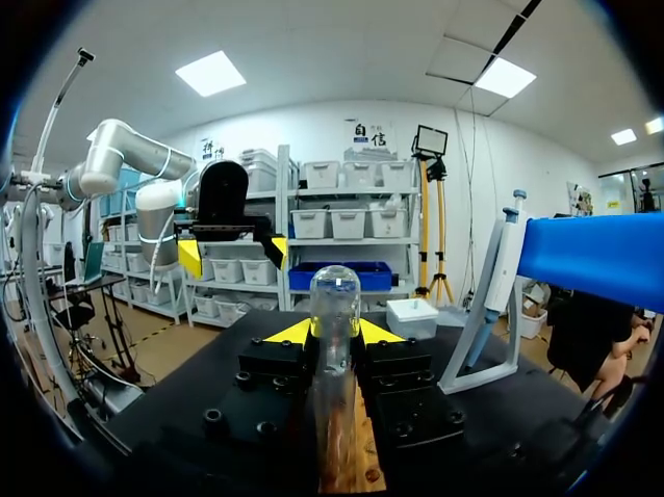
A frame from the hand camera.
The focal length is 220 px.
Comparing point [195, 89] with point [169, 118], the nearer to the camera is point [195, 89].
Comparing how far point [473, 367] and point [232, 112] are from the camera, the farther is point [232, 112].
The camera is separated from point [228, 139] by 2.38 metres.
